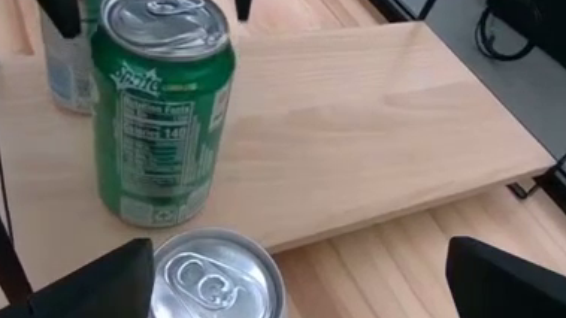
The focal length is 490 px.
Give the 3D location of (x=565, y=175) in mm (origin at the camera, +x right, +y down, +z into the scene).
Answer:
(247, 15, 435)

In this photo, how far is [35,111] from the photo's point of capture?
0.314 metres

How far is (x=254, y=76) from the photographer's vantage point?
392 millimetres

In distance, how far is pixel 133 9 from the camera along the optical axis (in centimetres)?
20.4

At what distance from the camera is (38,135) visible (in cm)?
30.2

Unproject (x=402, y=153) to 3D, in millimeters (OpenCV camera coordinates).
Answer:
(91, -4, 376)

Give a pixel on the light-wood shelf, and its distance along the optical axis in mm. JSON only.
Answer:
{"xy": [386, 109], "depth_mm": 404}

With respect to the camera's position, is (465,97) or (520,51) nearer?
(465,97)

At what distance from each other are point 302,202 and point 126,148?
0.135 meters

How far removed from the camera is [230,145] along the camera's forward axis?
0.338 metres

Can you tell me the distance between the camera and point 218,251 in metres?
0.198

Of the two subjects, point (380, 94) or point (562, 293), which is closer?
point (562, 293)

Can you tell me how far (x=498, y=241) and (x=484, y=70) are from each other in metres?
1.949

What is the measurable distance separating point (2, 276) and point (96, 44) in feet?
0.345

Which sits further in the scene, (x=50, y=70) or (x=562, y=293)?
(x=50, y=70)

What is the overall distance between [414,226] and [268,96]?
153mm

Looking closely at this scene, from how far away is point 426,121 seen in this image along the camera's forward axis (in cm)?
40.6

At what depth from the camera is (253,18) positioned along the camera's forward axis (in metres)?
0.521
